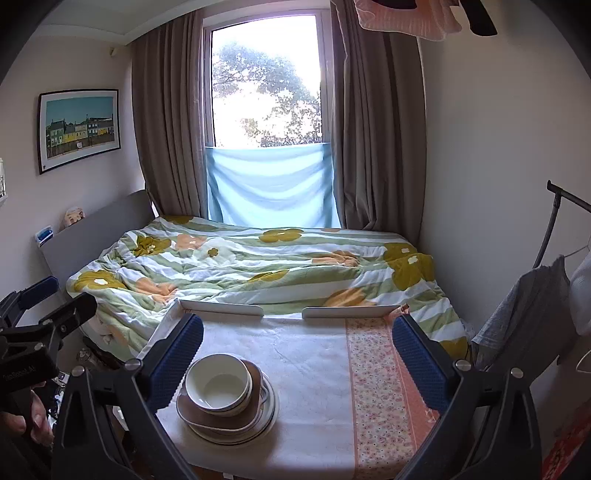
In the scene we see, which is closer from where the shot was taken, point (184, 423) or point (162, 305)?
point (184, 423)

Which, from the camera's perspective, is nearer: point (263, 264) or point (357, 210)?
point (263, 264)

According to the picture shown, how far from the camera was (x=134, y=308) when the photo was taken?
0.757 m

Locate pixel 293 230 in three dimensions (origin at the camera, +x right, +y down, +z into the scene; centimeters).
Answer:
(-1.0, -13.9, 148.5)

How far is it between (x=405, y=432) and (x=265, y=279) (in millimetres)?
768

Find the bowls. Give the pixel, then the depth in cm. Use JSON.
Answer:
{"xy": [217, 383], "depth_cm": 33.6}

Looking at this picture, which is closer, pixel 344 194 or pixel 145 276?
pixel 145 276

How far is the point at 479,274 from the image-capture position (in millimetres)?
749

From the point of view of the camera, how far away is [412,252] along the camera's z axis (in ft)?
3.767

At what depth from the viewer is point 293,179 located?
5.377ft

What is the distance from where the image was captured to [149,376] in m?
0.062

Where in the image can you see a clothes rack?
(548,230)

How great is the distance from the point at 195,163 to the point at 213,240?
2.168 ft

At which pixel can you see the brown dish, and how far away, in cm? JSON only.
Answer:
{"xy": [255, 409], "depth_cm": 27.5}

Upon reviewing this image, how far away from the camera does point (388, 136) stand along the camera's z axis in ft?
4.037

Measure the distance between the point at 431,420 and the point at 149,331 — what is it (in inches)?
36.27

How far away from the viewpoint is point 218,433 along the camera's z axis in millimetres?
248

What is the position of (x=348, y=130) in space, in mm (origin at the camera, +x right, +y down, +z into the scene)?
(341, -788, 1294)

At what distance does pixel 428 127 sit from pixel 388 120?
0.938 ft

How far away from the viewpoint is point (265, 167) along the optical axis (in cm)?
161.2
